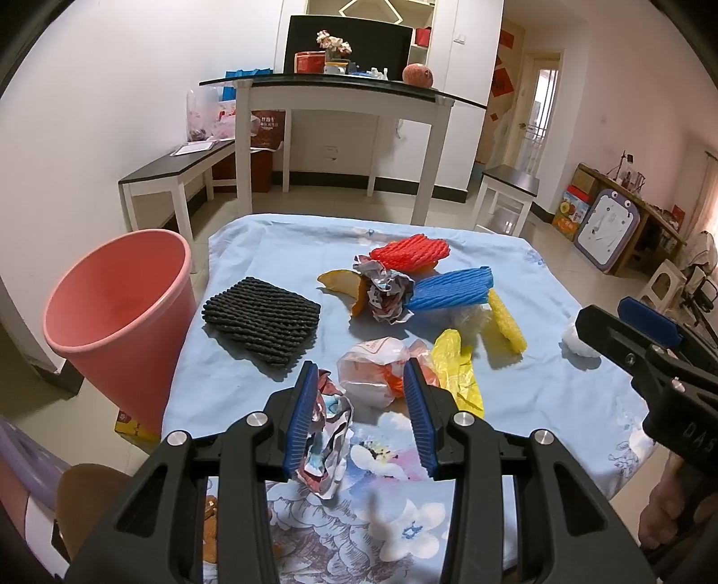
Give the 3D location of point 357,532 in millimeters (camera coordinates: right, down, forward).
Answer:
(-2, 147, 126)

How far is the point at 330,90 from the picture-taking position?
24.27 inches

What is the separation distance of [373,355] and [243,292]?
0.14m

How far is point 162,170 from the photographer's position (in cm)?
76.0

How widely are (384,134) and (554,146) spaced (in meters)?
1.83

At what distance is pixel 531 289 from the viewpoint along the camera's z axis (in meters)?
0.35

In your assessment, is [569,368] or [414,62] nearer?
[569,368]

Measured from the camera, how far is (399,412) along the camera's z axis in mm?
202

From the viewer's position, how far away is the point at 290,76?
51.0 centimetres

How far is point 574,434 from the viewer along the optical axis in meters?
0.18

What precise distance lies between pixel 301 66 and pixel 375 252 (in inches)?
60.39

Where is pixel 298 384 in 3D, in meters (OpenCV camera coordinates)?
(-0.023, 0.034, 0.100)

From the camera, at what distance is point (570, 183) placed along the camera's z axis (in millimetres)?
1983

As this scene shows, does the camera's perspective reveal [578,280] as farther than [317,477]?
Yes

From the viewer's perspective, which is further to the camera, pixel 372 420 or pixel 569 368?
pixel 569 368

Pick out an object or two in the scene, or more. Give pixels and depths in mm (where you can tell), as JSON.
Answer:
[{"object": "paper ball", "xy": [388, 297], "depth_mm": 256}, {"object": "pink bucket", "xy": [117, 306]}, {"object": "blue floral tablecloth", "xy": [251, 252], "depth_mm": 333}, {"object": "crumpled shiny wrapper", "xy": [330, 431], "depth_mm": 157}, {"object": "black foam net", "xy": [263, 319]}]

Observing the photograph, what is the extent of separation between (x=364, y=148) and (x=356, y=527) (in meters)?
2.06

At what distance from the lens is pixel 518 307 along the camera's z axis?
1.059 ft
